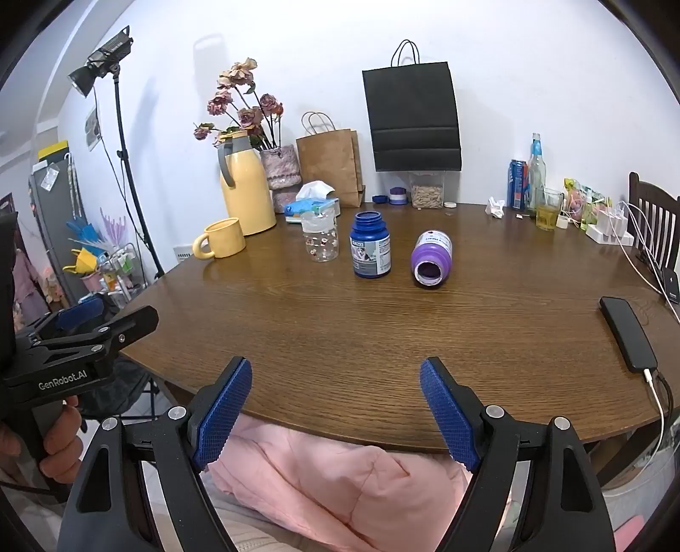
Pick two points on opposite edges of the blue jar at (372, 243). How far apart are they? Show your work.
Actual size ≈ 6.1 cm
Opposite edges: (350, 245), (389, 243)
Size in pixels = √((389 - 350)² + (245 - 243)²) = 39 px
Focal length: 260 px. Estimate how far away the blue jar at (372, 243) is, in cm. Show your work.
Depth = focal length · actual size / size in pixels = 260 · 6.1 / 39 = 40.7 cm
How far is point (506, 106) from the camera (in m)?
0.545
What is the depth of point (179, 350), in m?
0.329
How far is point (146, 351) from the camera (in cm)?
32.9
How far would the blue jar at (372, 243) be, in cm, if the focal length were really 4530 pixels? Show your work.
Depth = focal length · actual size / size in pixels = 4530 · 6.1 / 39 = 708.5 cm
